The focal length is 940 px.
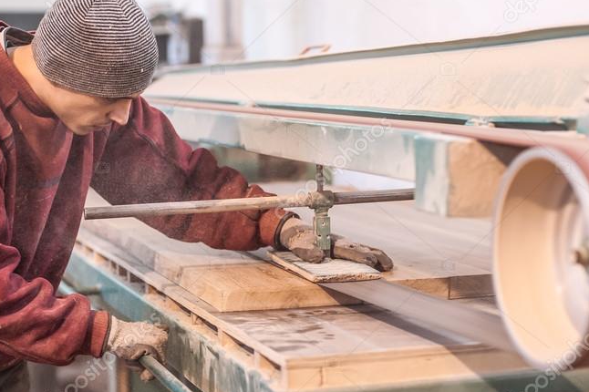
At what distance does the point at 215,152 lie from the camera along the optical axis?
4.14 metres

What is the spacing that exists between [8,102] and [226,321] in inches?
23.4

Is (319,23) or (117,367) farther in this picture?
(319,23)

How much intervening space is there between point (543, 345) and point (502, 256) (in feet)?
0.46

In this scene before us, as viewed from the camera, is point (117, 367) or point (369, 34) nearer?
point (117, 367)

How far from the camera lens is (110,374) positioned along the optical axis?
129 inches

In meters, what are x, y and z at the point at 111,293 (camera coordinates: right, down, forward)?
(-0.49, 0.26, 2.52)

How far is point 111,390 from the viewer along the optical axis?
10.8 ft

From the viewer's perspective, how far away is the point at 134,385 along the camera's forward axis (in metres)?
3.20

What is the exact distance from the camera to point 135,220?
300 centimetres

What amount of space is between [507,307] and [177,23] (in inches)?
201

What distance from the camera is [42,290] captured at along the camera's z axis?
1.76 m

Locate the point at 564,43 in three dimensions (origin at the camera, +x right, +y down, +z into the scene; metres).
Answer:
(0.46, -0.26, 1.62)

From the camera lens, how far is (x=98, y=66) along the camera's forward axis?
1.71 m

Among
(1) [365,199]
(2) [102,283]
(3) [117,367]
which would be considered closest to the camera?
(1) [365,199]

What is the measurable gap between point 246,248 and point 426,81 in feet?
2.09

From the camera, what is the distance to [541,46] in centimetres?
168

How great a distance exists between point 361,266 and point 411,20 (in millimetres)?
2355

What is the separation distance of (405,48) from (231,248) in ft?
2.09

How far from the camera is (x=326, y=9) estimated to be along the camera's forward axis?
5.06 m

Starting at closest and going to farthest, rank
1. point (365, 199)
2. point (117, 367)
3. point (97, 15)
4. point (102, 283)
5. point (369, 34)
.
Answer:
point (97, 15) → point (365, 199) → point (102, 283) → point (117, 367) → point (369, 34)

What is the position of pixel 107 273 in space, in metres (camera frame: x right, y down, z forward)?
(-0.51, 0.21, 2.57)

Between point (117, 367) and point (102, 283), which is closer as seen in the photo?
point (102, 283)
